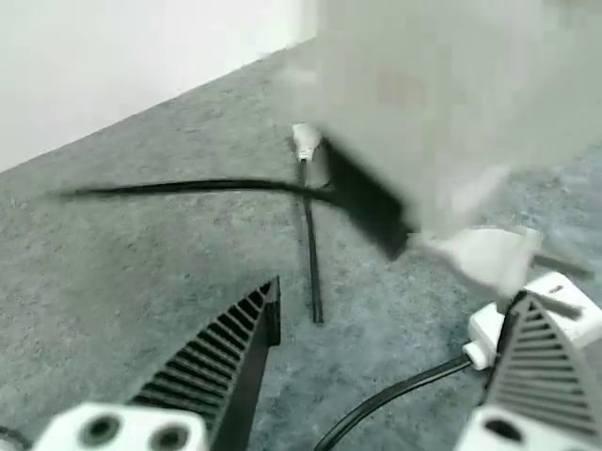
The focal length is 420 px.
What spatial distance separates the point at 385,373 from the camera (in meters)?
0.203

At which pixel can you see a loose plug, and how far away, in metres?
(303,143), 0.316 metres

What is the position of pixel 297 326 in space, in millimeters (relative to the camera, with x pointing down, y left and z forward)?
(55, 2, 231)

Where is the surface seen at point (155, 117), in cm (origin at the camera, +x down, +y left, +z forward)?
(-10.6, 14.3, 42.0)

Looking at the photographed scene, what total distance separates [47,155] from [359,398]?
39.5 cm

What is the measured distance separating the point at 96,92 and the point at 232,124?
0.480 feet

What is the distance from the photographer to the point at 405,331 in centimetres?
21.4

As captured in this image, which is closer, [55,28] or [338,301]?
[338,301]

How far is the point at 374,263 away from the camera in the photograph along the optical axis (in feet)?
0.800

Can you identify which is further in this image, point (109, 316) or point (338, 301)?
point (109, 316)

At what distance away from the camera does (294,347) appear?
22.4cm

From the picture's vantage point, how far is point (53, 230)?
34.6cm

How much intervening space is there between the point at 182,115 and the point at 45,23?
131mm

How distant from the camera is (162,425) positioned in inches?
2.86

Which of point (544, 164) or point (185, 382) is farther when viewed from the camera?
point (544, 164)

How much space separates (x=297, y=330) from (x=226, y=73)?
0.307m

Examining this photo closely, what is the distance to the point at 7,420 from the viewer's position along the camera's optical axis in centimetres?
24.2

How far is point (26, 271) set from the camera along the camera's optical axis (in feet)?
1.058
